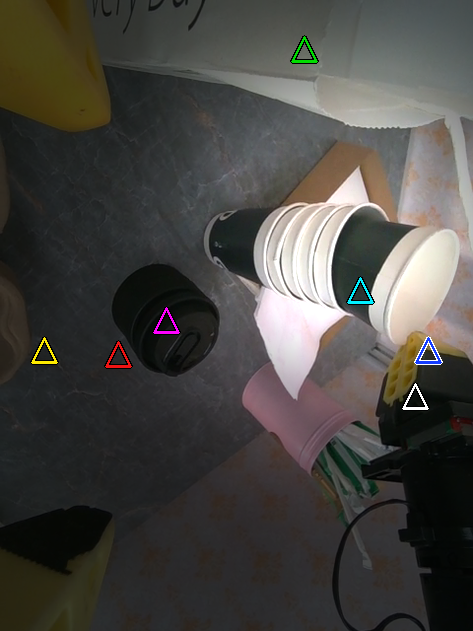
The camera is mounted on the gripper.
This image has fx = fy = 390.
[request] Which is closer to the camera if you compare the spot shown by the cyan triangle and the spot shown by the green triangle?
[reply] The closer one is the spot shown by the green triangle.
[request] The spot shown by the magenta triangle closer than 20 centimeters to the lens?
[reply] no
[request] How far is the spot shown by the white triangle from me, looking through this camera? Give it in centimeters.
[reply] 24.5 centimeters, roughly.
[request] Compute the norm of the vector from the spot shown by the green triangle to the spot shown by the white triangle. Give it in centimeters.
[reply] 22.0 centimeters
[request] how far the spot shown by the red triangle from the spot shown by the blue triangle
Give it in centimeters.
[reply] ~31.3 centimeters
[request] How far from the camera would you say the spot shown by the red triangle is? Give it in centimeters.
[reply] That's 43.2 centimeters.
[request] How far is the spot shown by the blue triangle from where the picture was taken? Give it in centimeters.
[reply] I'd estimate 25.9 centimeters.
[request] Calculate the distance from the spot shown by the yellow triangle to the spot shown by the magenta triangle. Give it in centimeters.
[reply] Roughly 13.2 centimeters.
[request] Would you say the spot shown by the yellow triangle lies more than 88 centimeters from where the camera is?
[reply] no
